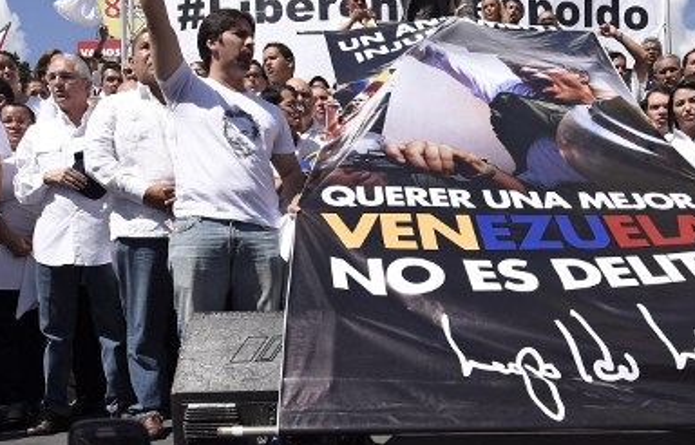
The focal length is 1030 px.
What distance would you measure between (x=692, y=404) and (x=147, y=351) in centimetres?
224

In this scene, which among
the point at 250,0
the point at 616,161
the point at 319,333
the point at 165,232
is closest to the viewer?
the point at 319,333

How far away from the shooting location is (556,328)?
2740mm

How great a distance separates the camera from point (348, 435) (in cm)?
263

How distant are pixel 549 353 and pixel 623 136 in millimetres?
1346

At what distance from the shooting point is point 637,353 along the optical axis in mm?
2685

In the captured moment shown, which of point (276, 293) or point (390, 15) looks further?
point (390, 15)

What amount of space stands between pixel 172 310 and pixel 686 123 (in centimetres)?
314

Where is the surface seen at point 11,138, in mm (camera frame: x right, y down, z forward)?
(-1973, -492, 6253)

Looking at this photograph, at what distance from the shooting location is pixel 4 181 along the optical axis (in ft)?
17.1

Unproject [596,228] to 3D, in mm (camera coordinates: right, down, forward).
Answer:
(770, 19, 3149)

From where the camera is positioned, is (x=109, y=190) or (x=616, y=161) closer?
(x=616, y=161)

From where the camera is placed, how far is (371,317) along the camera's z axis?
2742mm

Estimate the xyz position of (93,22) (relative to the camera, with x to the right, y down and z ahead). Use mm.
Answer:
(-2867, -2258, 12000)

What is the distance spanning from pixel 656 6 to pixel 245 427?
8208 mm

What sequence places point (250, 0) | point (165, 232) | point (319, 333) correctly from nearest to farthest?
point (319, 333) < point (165, 232) < point (250, 0)

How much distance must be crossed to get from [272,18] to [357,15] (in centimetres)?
170

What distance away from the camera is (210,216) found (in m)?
3.91

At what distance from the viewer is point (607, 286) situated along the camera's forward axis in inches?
113

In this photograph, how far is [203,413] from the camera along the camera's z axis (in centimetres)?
275

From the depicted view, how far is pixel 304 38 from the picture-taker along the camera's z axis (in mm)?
9299

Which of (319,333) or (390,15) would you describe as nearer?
(319,333)

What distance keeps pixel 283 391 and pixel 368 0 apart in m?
7.45
